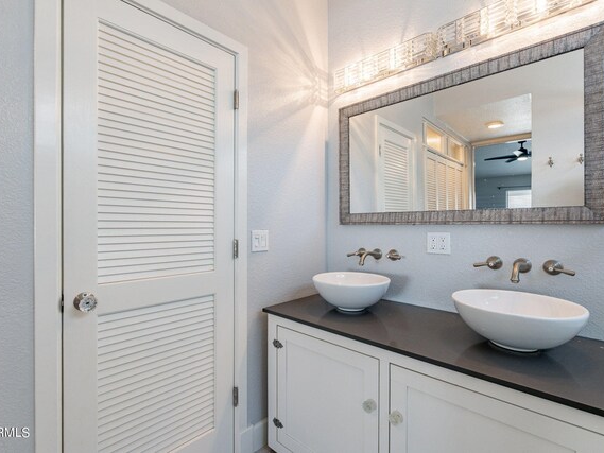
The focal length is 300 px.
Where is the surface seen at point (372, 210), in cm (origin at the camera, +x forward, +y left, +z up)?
(182, -42, 9)

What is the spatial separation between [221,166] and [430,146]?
108 cm

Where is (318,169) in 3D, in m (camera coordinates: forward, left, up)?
(2.00, -0.11, 0.38)

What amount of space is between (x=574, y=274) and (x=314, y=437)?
121cm

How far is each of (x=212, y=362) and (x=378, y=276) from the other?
3.12 ft

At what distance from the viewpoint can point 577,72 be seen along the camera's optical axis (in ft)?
3.87

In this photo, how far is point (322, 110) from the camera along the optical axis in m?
2.03

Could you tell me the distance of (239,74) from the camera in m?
1.52

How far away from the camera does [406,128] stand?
5.57ft

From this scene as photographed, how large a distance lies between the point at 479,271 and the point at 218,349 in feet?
4.19

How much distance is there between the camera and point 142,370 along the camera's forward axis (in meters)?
1.20

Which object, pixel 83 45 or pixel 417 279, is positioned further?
pixel 417 279

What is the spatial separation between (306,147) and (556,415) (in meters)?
1.61

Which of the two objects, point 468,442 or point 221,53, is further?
point 221,53

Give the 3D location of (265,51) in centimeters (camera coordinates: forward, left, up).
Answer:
(167, 20, 97)

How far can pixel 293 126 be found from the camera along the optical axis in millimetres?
1821

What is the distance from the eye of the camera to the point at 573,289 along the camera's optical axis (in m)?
1.19

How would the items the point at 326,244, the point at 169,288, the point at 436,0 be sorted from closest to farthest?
the point at 169,288 < the point at 436,0 < the point at 326,244

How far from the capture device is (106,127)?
111 cm

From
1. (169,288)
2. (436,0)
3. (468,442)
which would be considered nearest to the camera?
(468,442)

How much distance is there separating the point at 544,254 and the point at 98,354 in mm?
1769

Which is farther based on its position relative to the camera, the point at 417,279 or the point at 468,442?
the point at 417,279

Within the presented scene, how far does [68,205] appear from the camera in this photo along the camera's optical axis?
101 centimetres
